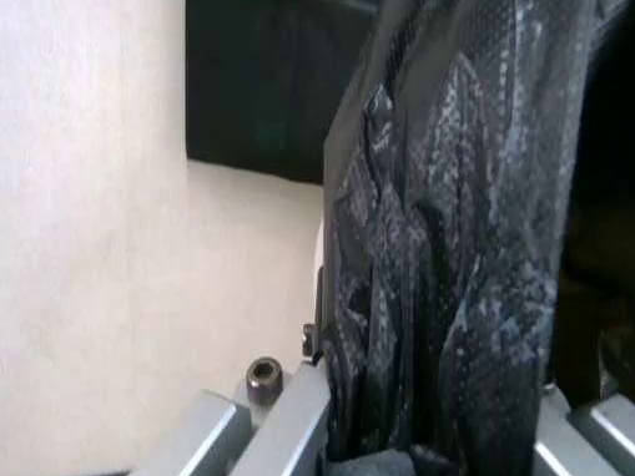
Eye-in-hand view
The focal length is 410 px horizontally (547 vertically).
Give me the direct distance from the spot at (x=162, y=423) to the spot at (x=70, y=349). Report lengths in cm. 13.6 centimeters
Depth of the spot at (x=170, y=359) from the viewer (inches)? 18.3 inches
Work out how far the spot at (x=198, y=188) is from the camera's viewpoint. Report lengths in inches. 15.0 inches
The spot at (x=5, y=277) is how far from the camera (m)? 0.373 meters
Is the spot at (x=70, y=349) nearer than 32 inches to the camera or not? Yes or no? yes
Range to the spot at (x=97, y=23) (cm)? 30.3 centimeters
